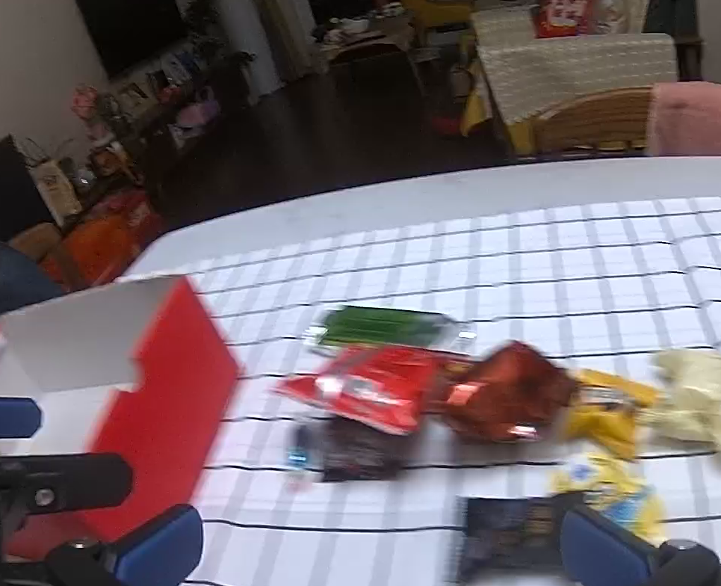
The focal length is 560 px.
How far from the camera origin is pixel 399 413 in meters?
0.32

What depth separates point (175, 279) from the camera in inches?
16.59

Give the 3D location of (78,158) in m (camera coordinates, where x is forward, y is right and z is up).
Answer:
(2.911, -1.634, 0.841)

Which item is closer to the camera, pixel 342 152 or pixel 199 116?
pixel 342 152

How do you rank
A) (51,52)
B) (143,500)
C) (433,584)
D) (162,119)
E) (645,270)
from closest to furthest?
(433,584)
(143,500)
(645,270)
(51,52)
(162,119)

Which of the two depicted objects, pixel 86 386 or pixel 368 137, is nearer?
pixel 86 386

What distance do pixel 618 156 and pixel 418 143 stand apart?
2.01 m

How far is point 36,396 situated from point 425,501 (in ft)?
1.51

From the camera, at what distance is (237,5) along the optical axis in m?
4.24

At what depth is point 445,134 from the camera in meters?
2.67

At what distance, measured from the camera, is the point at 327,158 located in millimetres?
2877

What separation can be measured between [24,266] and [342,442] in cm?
95.5

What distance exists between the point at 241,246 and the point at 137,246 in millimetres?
1812

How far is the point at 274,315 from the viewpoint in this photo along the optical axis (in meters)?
0.53

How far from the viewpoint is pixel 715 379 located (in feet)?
0.92

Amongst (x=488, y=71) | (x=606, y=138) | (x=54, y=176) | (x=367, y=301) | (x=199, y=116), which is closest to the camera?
(x=367, y=301)

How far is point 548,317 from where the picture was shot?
16.72 inches

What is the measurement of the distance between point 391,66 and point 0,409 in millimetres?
4085

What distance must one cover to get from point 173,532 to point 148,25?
4.28 m

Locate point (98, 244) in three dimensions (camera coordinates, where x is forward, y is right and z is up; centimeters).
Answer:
(214.0, -108.6, 23.4)

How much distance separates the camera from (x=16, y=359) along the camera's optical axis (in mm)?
521

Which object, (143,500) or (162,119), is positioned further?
(162,119)

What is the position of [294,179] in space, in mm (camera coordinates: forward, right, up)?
(2777, -335, 581)
